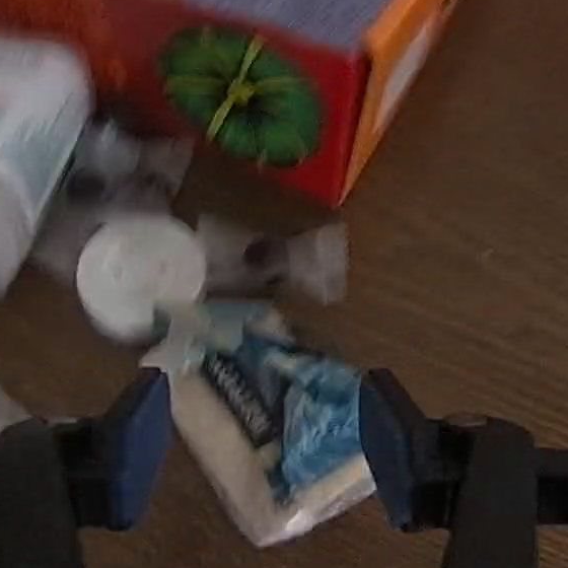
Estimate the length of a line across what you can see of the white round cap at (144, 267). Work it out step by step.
True size: about 4.1 cm
Opposite edges: (88, 313), (191, 230)
Size in pixels = sqrt((191 - 88)^2 + (313 - 230)^2) = 132 px
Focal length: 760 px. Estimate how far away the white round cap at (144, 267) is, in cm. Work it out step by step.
Distance = focal length * true size / size in pixels = 760 * 4.1 / 132 = 23.6 cm
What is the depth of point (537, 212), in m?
0.256
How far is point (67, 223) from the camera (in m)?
0.246
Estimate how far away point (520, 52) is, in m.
0.310
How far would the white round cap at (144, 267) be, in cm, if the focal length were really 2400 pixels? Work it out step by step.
Distance = focal length * true size / size in pixels = 2400 * 4.1 / 132 = 74.5 cm
